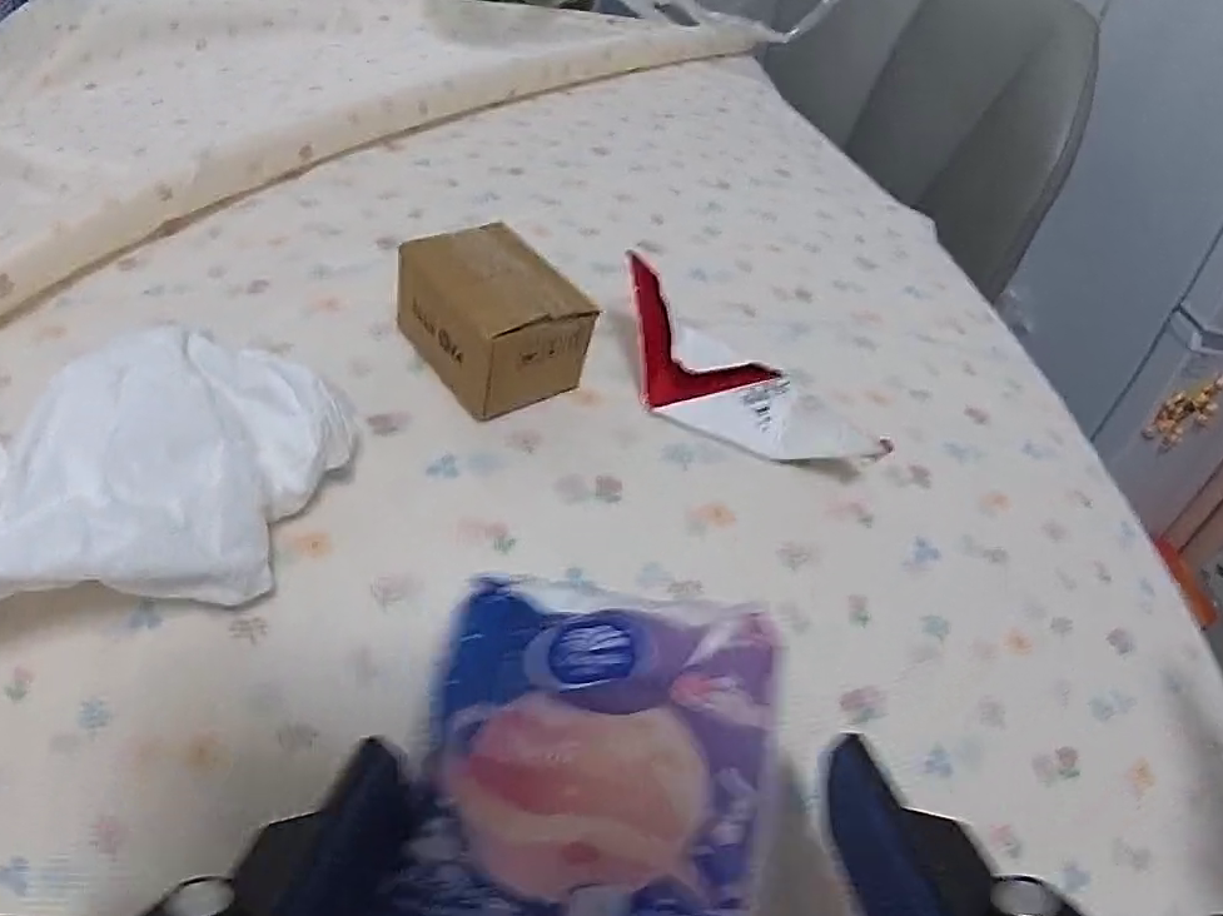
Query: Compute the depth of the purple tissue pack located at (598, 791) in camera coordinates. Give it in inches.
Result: 4.0 in
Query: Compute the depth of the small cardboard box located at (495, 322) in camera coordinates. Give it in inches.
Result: 6.5 in
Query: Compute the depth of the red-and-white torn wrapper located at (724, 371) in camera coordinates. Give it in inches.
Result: 7.9 in
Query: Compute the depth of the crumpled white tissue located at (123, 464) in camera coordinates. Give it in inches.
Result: 4.7 in
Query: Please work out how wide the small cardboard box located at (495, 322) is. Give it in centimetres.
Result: 4.0 cm
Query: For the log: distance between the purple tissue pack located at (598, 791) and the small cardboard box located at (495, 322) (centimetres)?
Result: 10.9 cm
